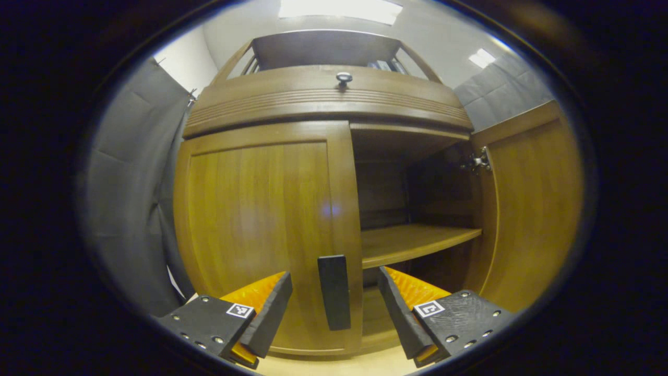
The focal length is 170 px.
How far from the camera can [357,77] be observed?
254 millimetres

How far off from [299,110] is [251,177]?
13.4cm

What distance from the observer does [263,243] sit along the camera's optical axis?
0.202 meters

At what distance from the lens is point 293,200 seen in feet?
0.702

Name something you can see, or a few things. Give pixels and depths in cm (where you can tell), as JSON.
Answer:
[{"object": "metal hinge", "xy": [478, 161]}, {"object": "wooden shoe cabinet", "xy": [323, 104], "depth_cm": 23.2}, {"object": "small round knob", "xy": [344, 79], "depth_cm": 22.7}]

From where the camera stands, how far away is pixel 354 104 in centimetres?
23.8

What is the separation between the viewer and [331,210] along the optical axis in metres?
0.217

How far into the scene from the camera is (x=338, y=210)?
0.714 ft

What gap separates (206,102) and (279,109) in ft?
0.582

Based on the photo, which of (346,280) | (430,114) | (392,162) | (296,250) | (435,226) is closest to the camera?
(346,280)

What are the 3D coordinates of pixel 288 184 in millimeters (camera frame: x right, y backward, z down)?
(-60, -216, -8)

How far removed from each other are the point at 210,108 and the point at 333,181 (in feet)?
0.917

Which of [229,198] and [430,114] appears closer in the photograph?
[229,198]

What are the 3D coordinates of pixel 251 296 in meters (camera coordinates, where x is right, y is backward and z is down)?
(-0.061, -0.088, 0.089)

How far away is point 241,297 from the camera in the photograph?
0.082 m

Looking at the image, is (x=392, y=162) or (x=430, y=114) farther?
(x=392, y=162)

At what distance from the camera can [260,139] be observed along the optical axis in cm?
21.6

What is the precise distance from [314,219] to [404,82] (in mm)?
359
